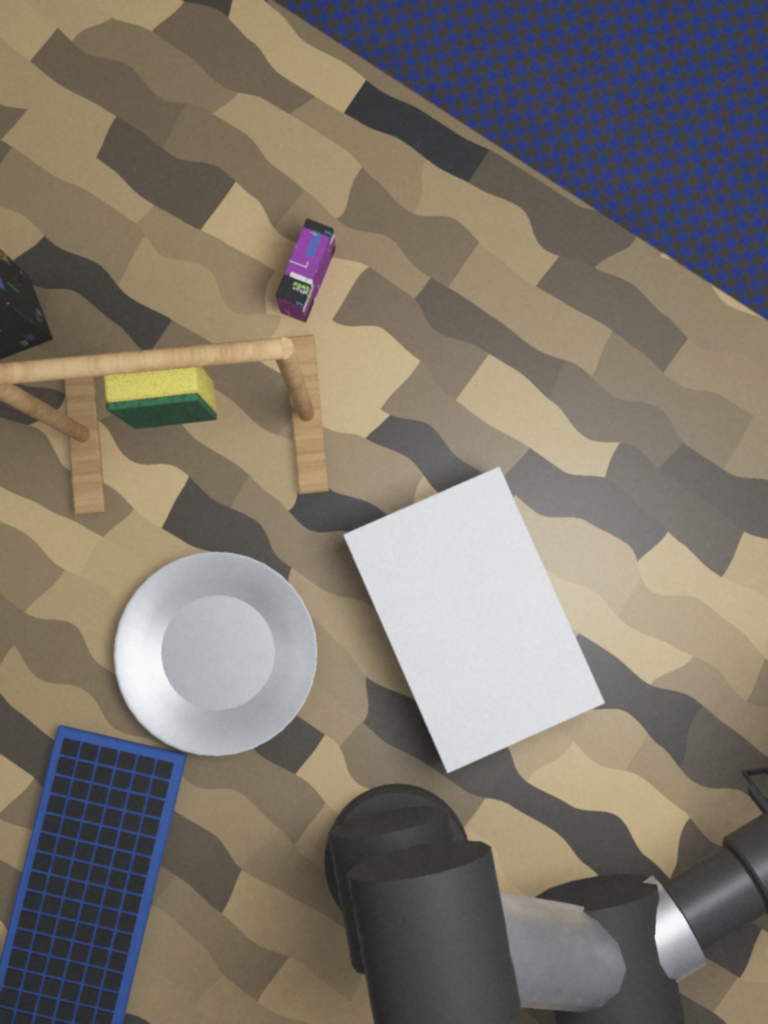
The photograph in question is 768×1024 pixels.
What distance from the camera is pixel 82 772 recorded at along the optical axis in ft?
3.987

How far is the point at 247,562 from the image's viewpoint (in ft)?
4.027

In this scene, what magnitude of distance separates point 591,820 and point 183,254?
0.706 m

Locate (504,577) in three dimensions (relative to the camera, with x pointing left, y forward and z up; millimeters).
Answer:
(-113, 1163, -62)

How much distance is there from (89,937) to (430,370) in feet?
2.146

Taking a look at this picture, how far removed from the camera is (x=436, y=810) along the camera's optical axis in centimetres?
110.8

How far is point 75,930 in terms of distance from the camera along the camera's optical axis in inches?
47.56

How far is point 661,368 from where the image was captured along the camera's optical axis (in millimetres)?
1265

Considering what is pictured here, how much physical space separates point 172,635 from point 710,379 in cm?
60.5

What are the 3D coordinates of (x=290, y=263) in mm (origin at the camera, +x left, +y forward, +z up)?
(90, 1193, 240)

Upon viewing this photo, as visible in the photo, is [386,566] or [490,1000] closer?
[490,1000]

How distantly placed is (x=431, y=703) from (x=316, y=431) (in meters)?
0.297

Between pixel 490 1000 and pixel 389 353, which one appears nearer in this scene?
pixel 490 1000

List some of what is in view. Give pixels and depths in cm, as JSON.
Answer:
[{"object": "sponge", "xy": [161, 397], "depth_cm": 92.1}, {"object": "box", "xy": [473, 619], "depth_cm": 116.0}]

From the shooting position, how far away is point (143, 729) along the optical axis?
123.5cm

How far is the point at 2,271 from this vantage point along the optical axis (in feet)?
3.718

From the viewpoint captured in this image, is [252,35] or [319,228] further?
[252,35]

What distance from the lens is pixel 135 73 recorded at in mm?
1280
